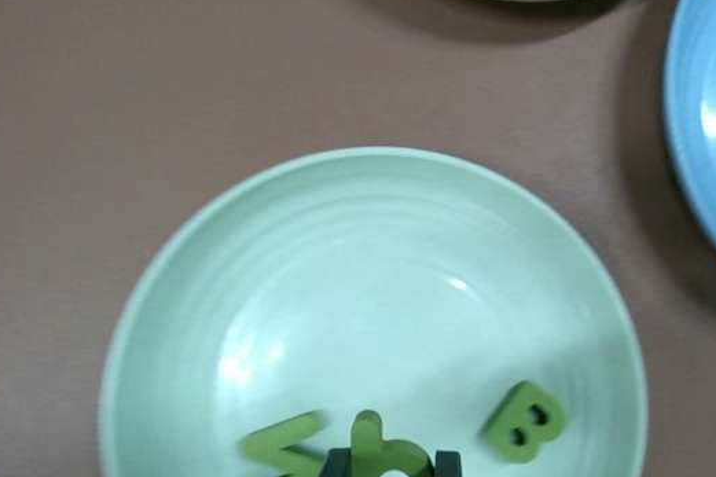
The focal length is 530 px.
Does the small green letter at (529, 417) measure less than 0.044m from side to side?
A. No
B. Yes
B

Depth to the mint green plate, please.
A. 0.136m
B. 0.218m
B

